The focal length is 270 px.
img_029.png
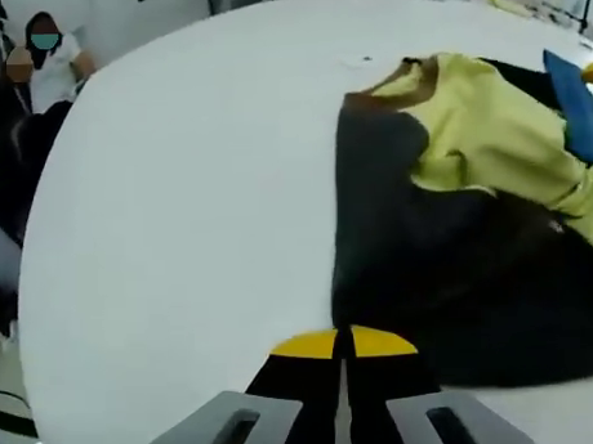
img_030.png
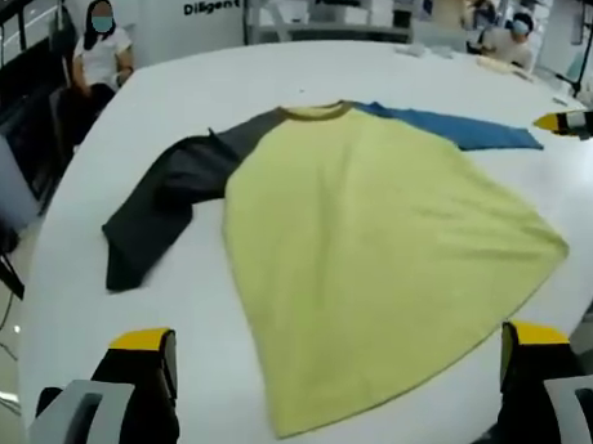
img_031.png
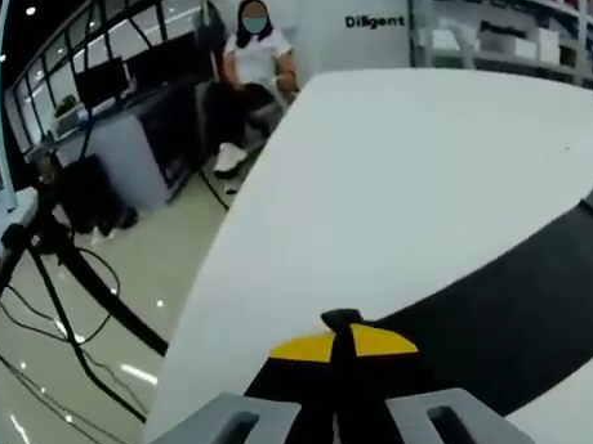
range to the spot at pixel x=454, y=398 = 4.8 cm
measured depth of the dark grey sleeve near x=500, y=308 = 13.6 cm
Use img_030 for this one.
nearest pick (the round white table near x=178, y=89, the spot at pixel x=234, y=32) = the round white table near x=178, y=89
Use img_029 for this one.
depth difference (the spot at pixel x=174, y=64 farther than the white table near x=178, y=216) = 19.4 cm
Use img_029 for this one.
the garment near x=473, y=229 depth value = 11.7 cm
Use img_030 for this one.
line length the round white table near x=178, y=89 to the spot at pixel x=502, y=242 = 70.0 cm
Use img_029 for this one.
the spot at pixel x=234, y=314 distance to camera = 13.9 cm
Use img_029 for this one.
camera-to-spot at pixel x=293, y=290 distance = 14.3 cm
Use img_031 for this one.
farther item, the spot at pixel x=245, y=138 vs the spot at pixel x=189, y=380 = the spot at pixel x=245, y=138
